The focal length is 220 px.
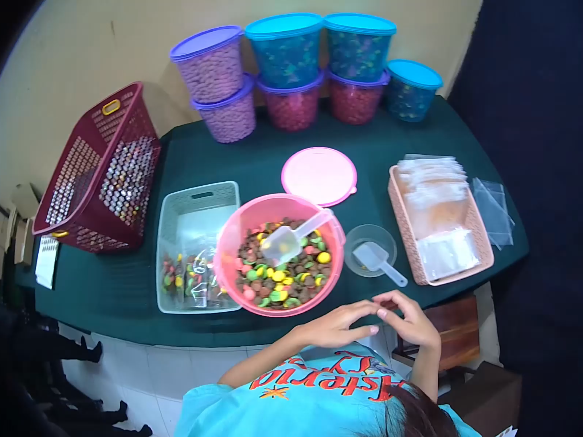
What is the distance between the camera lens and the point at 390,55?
1.951ft

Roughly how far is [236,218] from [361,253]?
0.295m

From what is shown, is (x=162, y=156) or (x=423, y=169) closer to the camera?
(x=423, y=169)

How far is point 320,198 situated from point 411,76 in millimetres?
526

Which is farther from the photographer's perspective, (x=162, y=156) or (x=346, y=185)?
(x=162, y=156)

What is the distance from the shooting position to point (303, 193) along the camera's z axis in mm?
576

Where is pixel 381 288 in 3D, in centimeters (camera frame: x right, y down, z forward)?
(20.5, 16.6, 47.3)

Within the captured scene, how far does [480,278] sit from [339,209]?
44.4 centimetres

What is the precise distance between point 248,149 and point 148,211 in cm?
40.9

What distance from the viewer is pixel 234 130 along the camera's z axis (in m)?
0.664

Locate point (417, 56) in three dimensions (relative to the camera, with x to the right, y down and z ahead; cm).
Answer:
(44.5, -60.2, 56.2)

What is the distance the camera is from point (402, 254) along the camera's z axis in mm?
487

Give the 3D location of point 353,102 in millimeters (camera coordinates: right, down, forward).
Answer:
(189, -368, 616)

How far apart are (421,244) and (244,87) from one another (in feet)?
2.108

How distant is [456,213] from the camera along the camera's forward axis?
0.483 metres

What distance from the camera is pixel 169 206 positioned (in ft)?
1.856

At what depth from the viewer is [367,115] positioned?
66.7 centimetres

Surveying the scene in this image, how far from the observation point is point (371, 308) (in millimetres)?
304

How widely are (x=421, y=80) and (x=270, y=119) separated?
53.8cm

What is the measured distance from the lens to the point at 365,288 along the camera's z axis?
49.7 cm
